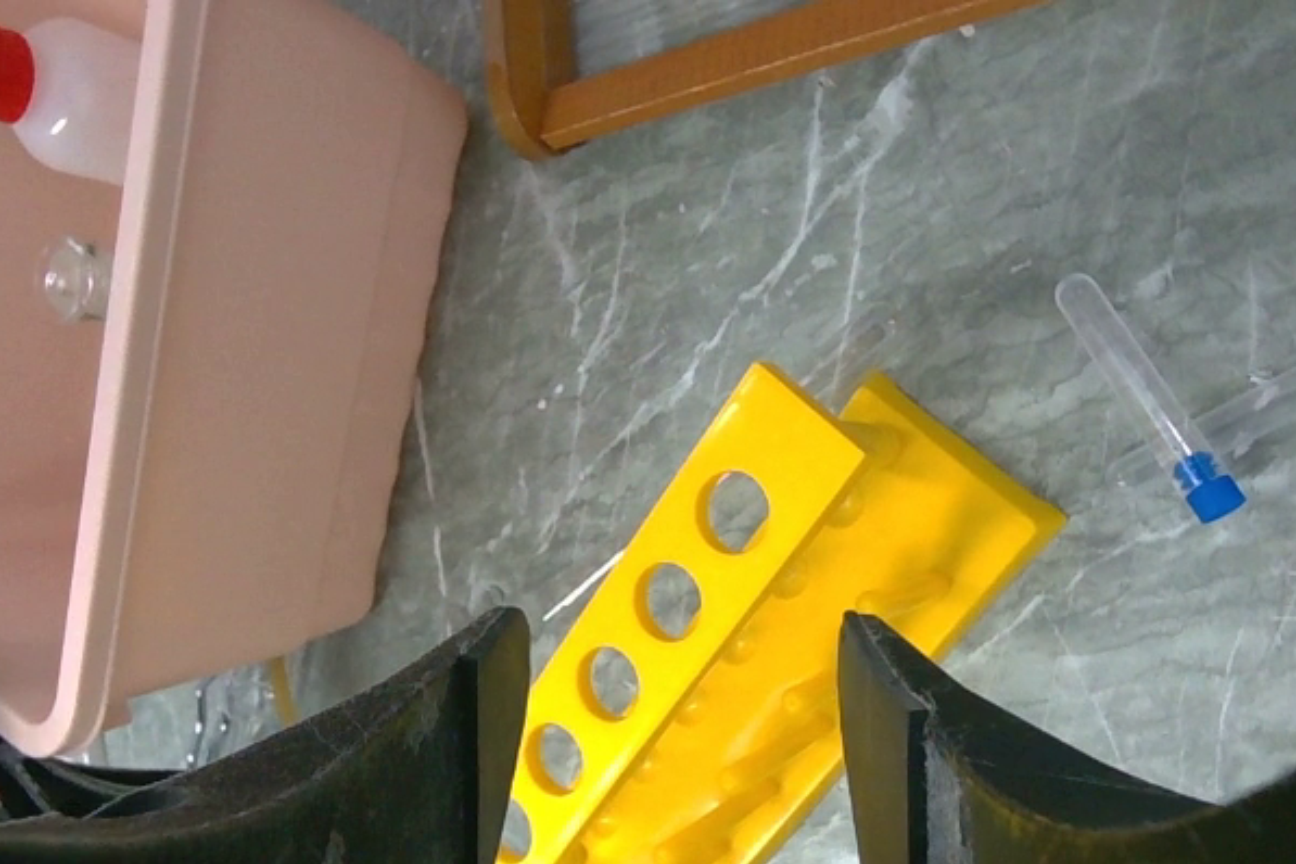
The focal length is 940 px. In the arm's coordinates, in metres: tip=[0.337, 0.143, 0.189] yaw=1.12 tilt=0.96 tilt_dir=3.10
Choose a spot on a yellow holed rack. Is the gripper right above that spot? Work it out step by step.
Yellow holed rack: at (901, 530)
Spot straight below the gripper: (962, 567)
Error right in the picture ≈ -0.019 m
Error up in the picture ≈ 0.011 m
Picture right, in the arm's axes = (cos(yaw), sin(yaw)) = (cos(1.12), sin(1.12)) = (0.436, 0.900)
Picture up, in the arm's axes = (-sin(yaw), cos(yaw)) = (-0.900, 0.436)
Move = error right × picture right + error up × picture up = -0.019 × (0.436, 0.900) + 0.011 × (-0.900, 0.436) = (-0.018, -0.012) m
Goal = tip + move = (0.337, 0.143) + (-0.018, -0.012) = (0.319, 0.131) m
Distance to move = √((-0.018)² + (-0.012)²) = 0.022 m
Lined up (within 0.02 m)? 0.022 ≥ 0.02, so no
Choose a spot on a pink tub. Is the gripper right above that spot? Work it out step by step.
Pink tub: at (103, 489)
Spot straight below the gripper: (962, 567)
Error right in the picture ≈ -0.230 m
Error up in the picture ≈ 0.024 m
Picture right, in the arm's axes = (cos(yaw), sin(yaw)) = (cos(1.12), sin(1.12)) = (0.436, 0.900)
Picture up, in the arm's axes = (-sin(yaw), cos(yaw)) = (-0.900, 0.436)
Move = error right × picture right + error up × picture up = -0.230 × (0.436, 0.900) + 0.024 × (-0.900, 0.436) = (-0.122, -0.197) m
Goal = tip + move = (0.337, 0.143) + (-0.122, -0.197) = (0.215, -0.054) m
Distance to move = √((-0.122)² + (-0.197)²) = 0.232 m
Lined up (within 0.02 m)? 0.232 ≥ 0.02, so no
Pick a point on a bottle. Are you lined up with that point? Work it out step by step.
Bottle: at (46, 81)
Spot straight below the gripper: (962, 567)
Error right in the picture ≈ -0.318 m
Error up in the picture ≈ 0.179 m
Picture right, in the arm's axes = (cos(yaw), sin(yaw)) = (cos(1.12), sin(1.12)) = (0.436, 0.900)
Picture up, in the arm's axes = (-sin(yaw), cos(yaw)) = (-0.900, 0.436)
Move = error right × picture right + error up × picture up = -0.318 × (0.436, 0.900) + 0.179 × (-0.900, 0.436) = (-0.300, -0.208) m
Goal = tip + move = (0.337, 0.143) + (-0.300, -0.208) = (0.037, -0.065) m
Distance to move = √((-0.300)² + (-0.208)²) = 0.365 m
Lined up (within 0.02 m)? 0.365 ≥ 0.02, so no
